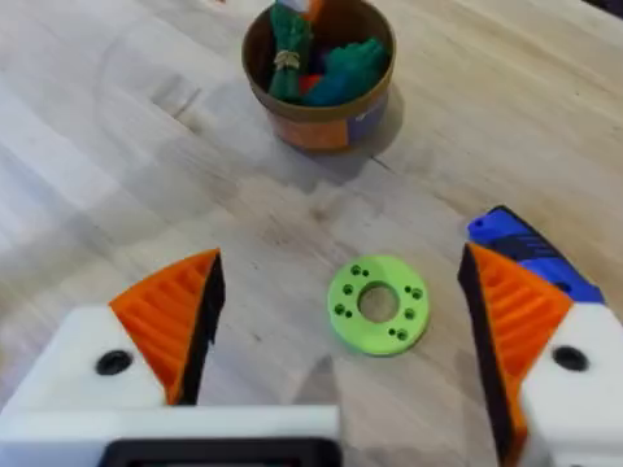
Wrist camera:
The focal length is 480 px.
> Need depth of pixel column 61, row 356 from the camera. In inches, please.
4.9 inches
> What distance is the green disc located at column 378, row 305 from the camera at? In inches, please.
17.0 inches
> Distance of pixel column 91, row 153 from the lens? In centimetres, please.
53.5 centimetres
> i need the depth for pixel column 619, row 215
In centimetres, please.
44.1 centimetres
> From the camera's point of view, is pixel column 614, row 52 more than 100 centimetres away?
No
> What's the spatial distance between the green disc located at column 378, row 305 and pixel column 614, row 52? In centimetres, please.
39.4 centimetres
